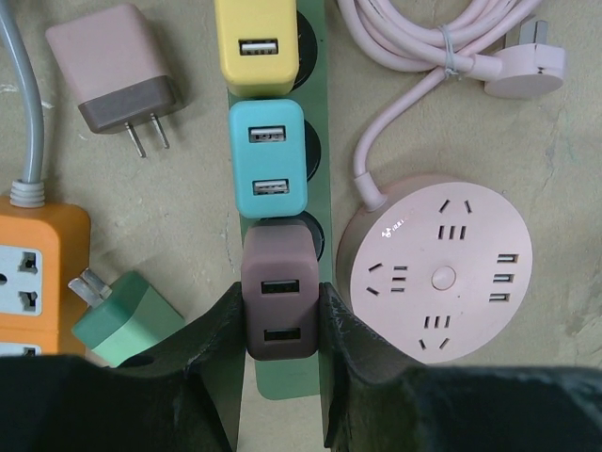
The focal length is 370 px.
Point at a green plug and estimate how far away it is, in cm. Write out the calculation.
Location: (128, 317)
Endpoints: (86, 344), (148, 283)
Size in pixels = √((148 - 86)² + (344 - 283)²) = 87 px
Actual size ≈ 4.3 cm
Distance from the camera = focal length × actual size / size in pixels = 370 × 4.3 / 87 = 18.3 cm
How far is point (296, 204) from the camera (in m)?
0.130
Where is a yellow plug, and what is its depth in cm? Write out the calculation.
Location: (258, 40)
Endpoints: (219, 49), (297, 45)
Size in pixels = √((297 - 219)² + (49 - 45)²) = 78 px
Actual size ≈ 2.5 cm
Distance from the camera = focal length × actual size / size in pixels = 370 × 2.5 / 78 = 11.9 cm
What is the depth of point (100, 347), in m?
0.171
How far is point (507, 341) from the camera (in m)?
0.257
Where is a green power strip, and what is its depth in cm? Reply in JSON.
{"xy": [292, 379], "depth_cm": 4.1}
